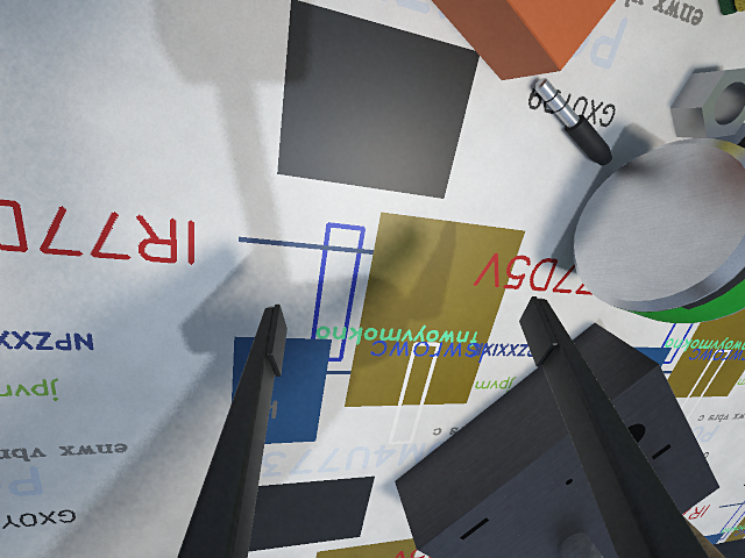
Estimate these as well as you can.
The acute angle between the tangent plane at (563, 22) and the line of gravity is 90 deg.
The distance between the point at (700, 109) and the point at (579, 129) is 6.6 cm.
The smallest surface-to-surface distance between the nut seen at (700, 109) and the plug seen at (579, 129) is 4.4 cm.
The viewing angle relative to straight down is 27 deg.
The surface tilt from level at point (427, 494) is 90 deg.
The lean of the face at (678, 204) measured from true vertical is 0 deg.
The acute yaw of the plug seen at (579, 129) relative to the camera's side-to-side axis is 37 deg.
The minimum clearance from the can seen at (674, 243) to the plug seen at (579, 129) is 0.6 cm.
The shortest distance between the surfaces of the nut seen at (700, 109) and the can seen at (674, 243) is 1.8 cm.
